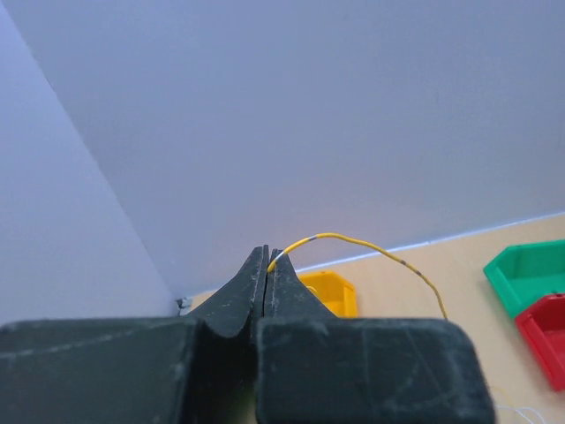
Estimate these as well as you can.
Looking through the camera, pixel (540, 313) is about 0.538 m away.
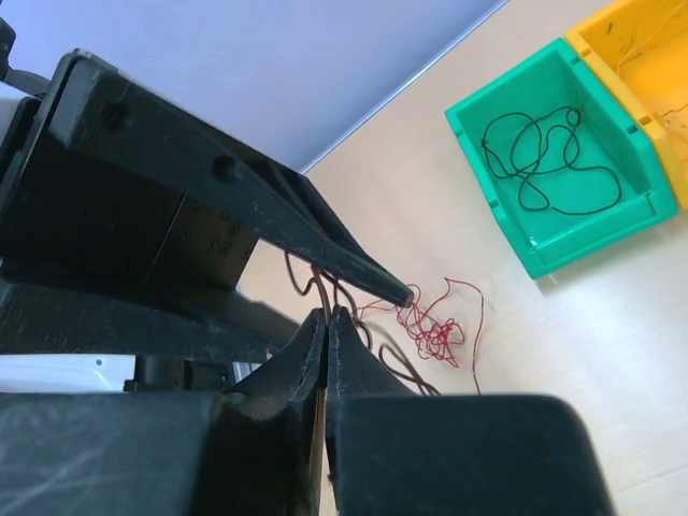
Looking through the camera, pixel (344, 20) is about 0.539 m away.
